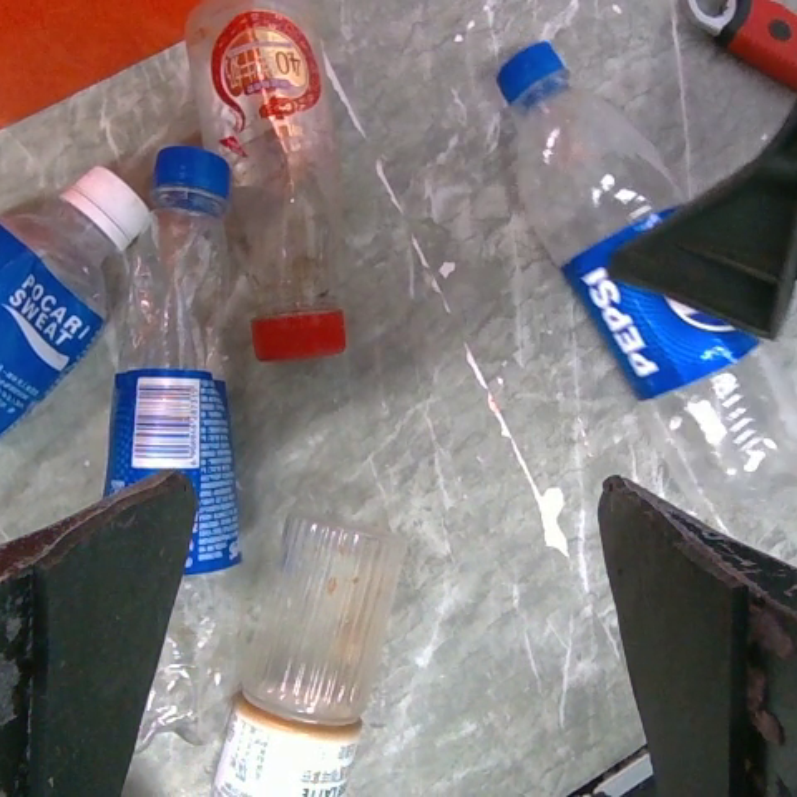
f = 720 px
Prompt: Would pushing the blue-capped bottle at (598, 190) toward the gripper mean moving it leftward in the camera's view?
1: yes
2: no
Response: 1: yes

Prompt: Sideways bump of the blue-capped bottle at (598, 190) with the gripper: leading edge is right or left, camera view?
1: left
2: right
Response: 2: right

